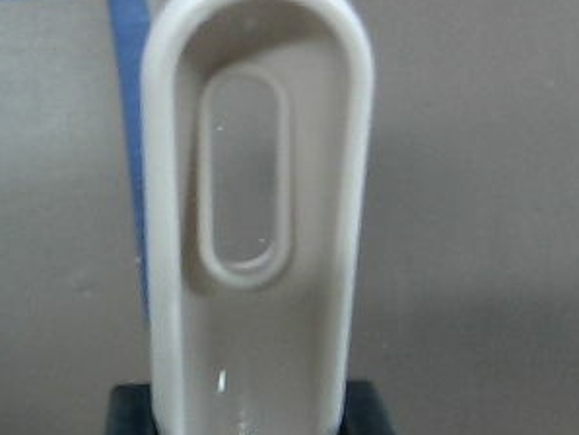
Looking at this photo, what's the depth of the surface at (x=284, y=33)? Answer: 13.4 cm or so.
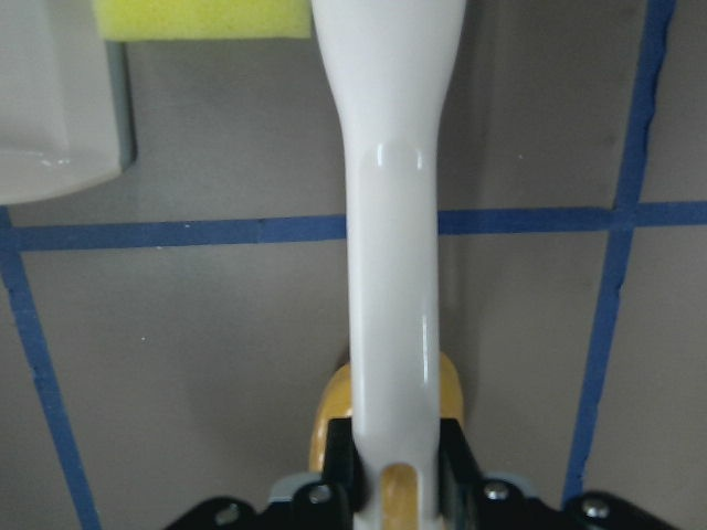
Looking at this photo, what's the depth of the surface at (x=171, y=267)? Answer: 20.1 cm or so.
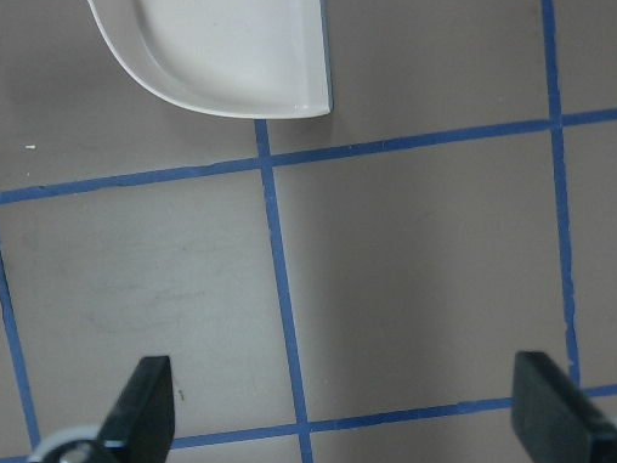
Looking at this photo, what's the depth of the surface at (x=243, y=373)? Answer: 49.7 cm or so.
